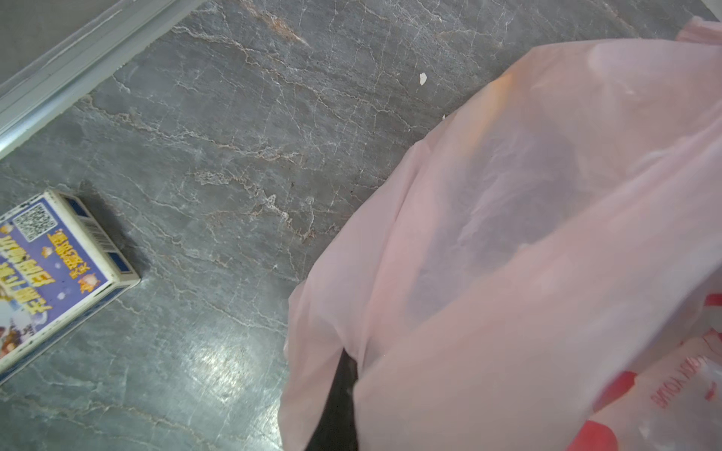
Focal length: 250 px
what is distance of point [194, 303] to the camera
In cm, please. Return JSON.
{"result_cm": 15.3}

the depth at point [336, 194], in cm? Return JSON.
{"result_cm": 17.8}

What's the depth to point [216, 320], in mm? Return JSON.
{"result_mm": 153}

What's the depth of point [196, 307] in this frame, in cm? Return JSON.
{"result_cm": 15.3}

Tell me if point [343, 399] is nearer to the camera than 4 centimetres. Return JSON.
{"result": false}

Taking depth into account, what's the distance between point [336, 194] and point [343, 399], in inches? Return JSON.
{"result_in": 5.0}

